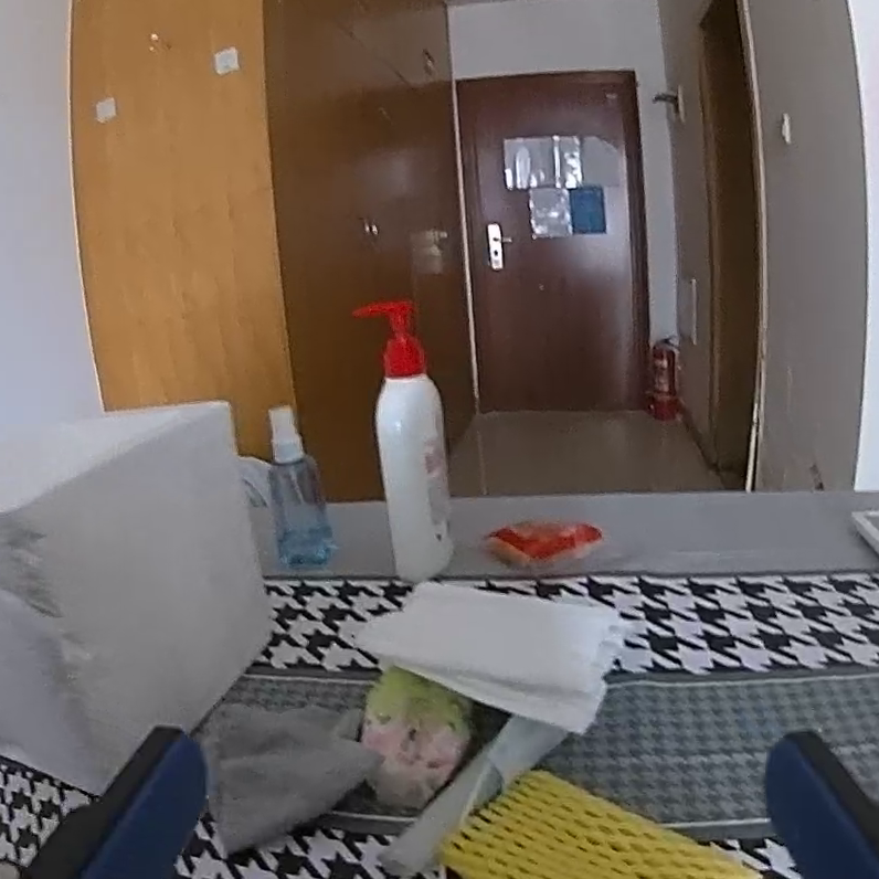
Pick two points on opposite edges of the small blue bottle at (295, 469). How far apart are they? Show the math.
Physical span: about 12.9 cm
Opposite edges: (287, 406), (308, 566)
Apparent span = sqrt((308 - 287)^2 + (566 - 406)^2) = 161 px
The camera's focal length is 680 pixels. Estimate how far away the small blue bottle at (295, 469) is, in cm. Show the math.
Distance = focal length * physical span / apparent span = 680 * 12.9 / 161 = 54.5 cm
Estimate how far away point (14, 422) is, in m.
1.28
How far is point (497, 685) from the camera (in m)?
0.30
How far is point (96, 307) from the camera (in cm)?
149.2
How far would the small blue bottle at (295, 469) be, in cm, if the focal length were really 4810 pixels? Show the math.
Distance = focal length * physical span / apparent span = 4810 * 12.9 / 161 = 385.4 cm
